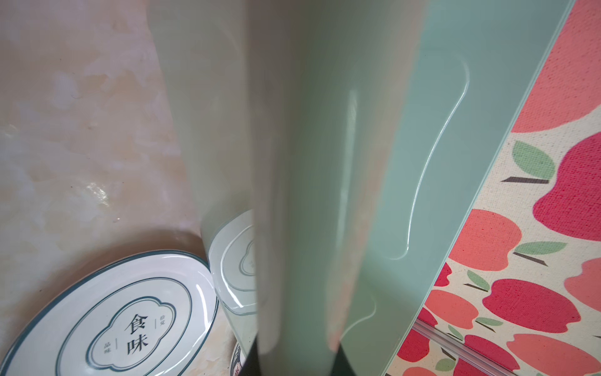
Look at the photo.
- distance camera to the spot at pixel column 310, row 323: 74 mm
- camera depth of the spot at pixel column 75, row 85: 164 mm
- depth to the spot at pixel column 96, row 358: 205 mm
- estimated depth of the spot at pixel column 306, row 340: 67 mm
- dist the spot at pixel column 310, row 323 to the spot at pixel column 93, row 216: 219 mm
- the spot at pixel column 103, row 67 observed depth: 174 mm
